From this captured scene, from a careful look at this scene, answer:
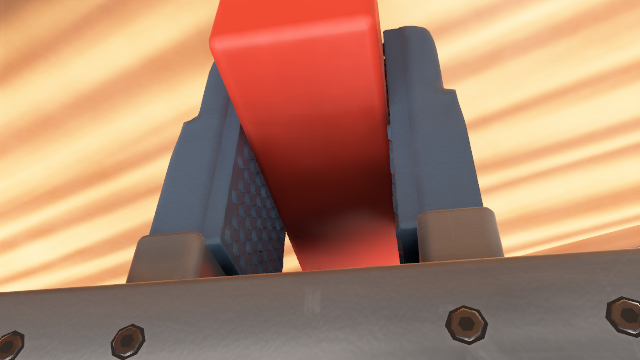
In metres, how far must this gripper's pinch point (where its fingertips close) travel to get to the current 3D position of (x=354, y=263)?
0.043

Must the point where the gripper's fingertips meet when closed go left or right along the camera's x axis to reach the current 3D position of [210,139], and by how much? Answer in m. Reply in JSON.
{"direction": "left", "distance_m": 0.024}

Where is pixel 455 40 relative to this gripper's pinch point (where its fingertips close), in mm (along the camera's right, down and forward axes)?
(55, -40, 93)

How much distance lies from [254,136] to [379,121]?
2.4 cm

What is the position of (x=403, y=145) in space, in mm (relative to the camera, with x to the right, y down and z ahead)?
(15, -6, 91)

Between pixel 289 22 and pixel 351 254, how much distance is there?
0.222ft

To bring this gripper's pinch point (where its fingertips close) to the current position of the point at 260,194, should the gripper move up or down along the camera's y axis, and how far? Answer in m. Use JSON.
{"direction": "down", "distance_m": 0.023}

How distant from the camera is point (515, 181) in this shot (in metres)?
0.293

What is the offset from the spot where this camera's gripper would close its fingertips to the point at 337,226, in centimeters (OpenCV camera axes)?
(0.1, 3.1, -0.7)

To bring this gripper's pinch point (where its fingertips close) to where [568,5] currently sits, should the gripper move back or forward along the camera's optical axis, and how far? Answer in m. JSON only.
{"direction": "forward", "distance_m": 0.079}

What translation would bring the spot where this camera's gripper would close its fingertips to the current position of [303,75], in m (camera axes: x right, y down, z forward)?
(-0.006, 0.002, -0.041)

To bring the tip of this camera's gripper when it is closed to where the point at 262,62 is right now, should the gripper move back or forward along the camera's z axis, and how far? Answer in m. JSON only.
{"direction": "back", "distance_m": 0.043}

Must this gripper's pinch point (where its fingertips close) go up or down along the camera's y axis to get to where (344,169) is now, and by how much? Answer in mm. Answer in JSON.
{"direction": "down", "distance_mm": 18}

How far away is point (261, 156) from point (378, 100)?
1.06 inches

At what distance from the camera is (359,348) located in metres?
0.062

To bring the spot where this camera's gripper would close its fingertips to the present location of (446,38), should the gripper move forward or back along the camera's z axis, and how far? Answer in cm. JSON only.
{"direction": "forward", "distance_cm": 9.2}

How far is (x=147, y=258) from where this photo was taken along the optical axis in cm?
8.3

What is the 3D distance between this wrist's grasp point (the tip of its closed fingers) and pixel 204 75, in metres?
0.128

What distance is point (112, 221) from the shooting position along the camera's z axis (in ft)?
1.101

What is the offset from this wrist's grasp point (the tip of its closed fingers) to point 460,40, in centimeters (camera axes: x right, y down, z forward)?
(5.7, -4.0, 9.3)
